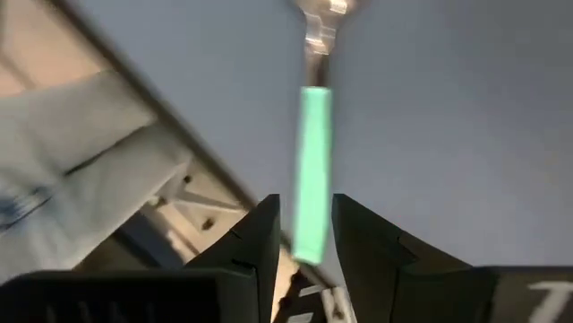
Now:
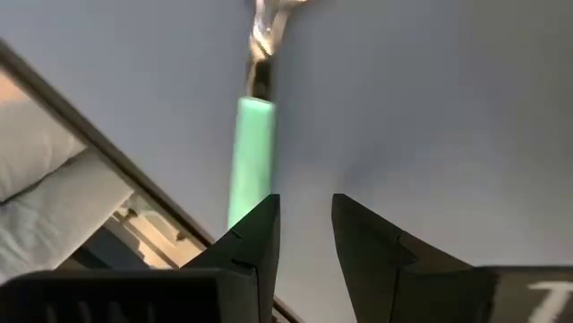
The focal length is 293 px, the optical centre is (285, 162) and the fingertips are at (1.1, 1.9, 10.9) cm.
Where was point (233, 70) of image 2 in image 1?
[294, 65]
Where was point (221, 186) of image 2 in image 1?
[285, 162]
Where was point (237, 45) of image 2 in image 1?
[295, 47]
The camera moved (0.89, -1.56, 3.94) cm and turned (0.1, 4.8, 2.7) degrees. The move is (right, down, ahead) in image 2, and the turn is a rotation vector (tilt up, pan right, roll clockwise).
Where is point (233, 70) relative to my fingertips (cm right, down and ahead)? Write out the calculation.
Same point in image 1: (294, 65)
Lens distortion: small
Without the rotation = (294, 65) rotated by (-0.1, -4.8, -2.7) degrees = (265, 66)
Disparity in x = 265 - 233 = 32 px
Pixels from centre = 265 - 285 = -20 px
Depth = (focal length * move right - pixels from centre * move ahead) / disparity = (293 * 0.89 - (-20) * 3.94) / 32 = (260.77 - (-78.8)) / 32 = 339.57 / 32 = 10.6 cm
Right of the camera = (x - centre x) * depth / focal length = (233 - 285) * 10.6 / 293 = -1.9 cm
Down from the camera = (y - centre y) * depth / focal length = (70 - 162) * 10.6 / 293 = -3.3 cm
From the fingertips = (right, down, depth) - fingertips = (-1.9, -3.3, 10.6) - (1.1, 1.9, 10.9) = (-3.0, -5.2, -0.3) cm
Would the fingertips close on that exact spot? no
